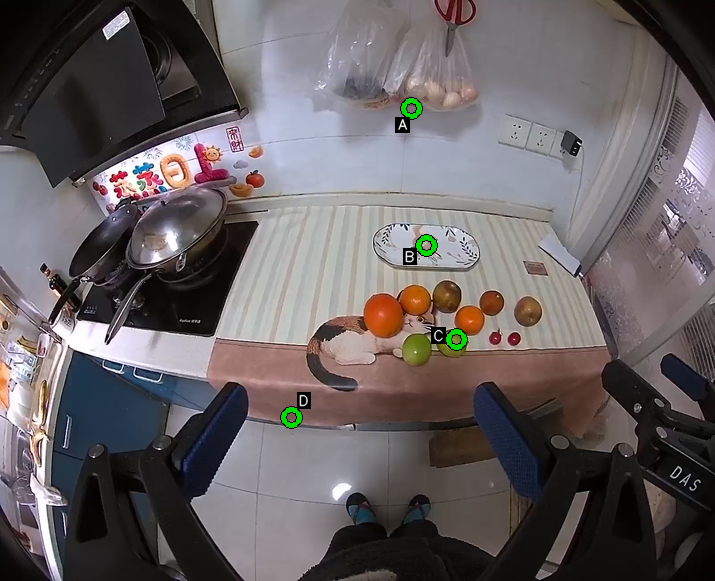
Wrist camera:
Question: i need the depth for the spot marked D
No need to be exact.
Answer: About 25 inches.

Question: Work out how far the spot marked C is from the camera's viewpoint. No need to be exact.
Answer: About 20 inches.

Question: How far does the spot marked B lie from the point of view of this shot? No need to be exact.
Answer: About 28 inches.

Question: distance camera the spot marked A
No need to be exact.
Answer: About 22 inches.

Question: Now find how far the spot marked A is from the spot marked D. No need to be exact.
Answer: About 33 inches.

